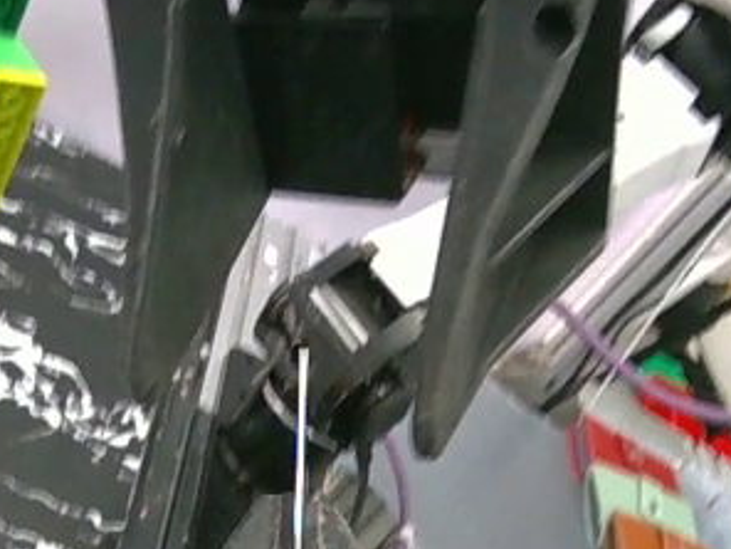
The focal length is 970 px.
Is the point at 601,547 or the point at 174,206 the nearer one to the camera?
the point at 174,206

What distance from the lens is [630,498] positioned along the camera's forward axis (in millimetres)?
753

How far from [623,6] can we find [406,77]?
0.175ft

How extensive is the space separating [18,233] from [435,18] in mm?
461

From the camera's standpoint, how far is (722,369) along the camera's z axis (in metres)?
3.39

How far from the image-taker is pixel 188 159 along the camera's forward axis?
0.696 feet

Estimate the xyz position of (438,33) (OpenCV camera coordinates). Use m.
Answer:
(0.016, -0.052, 0.223)

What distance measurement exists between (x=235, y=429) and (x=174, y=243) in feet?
1.14

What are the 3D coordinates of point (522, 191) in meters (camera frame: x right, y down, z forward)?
(0.032, -0.016, 0.204)

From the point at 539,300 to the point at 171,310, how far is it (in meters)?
0.08

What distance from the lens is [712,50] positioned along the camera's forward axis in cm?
53.4

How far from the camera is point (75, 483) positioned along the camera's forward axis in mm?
482

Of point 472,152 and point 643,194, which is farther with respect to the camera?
point 643,194

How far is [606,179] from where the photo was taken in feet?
0.73

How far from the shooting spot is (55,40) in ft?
2.36

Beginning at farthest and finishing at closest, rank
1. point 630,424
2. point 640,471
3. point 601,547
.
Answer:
point 630,424
point 640,471
point 601,547

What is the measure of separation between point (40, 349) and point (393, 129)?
0.37 metres

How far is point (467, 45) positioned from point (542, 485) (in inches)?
22.74

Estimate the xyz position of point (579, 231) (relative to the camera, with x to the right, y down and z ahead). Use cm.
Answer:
(4.8, -0.9, 22.3)

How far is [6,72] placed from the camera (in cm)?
55.8

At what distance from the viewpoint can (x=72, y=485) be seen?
18.86 inches

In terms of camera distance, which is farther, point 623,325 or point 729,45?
point 623,325

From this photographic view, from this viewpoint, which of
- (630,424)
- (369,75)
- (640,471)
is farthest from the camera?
(630,424)
